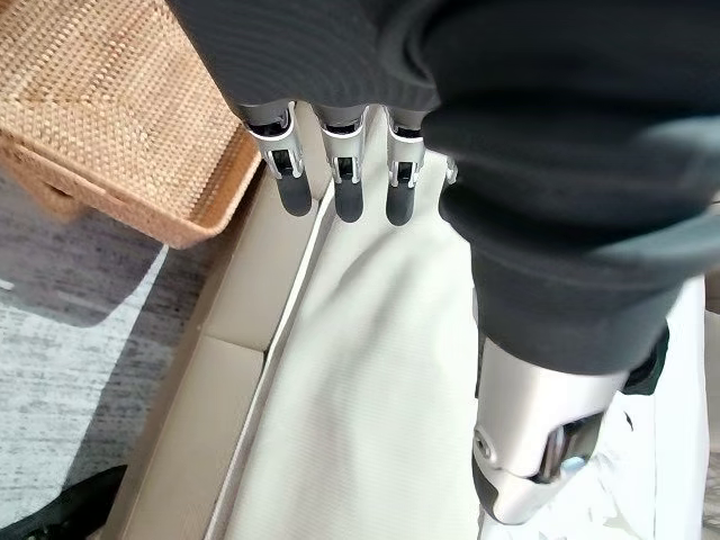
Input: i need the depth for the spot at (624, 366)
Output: 6.1 cm
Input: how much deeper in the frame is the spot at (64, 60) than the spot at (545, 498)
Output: 30.8 cm
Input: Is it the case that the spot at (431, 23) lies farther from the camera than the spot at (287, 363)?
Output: no
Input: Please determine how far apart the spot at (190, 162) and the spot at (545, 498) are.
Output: 52.5 cm
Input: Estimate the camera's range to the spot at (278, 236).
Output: 44.2 cm
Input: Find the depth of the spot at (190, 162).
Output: 46.7 cm
